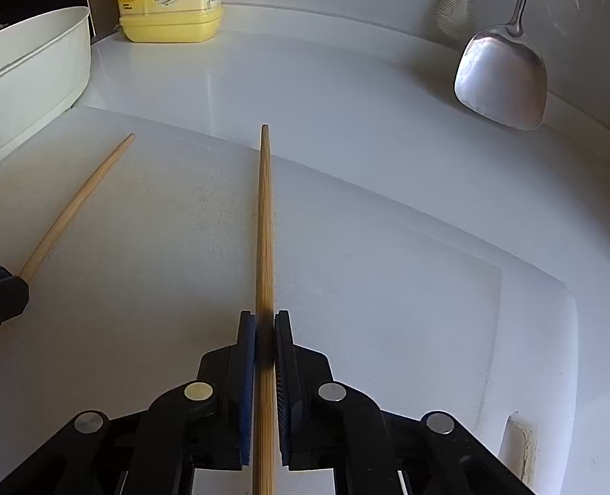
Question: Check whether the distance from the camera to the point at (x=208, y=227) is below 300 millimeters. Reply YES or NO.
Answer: YES.

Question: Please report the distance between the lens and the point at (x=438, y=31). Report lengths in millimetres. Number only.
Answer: 315

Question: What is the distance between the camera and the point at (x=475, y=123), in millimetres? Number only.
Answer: 282

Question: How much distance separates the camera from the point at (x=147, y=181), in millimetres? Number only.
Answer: 178

